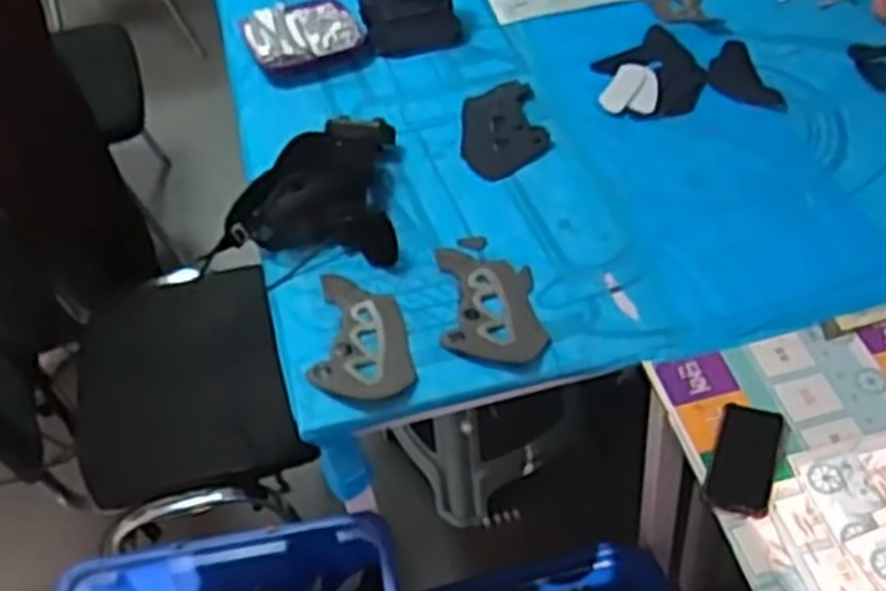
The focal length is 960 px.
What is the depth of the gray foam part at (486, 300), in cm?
123.2
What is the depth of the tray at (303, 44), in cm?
161.6
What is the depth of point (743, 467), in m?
1.071
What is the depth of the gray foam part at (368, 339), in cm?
120.1
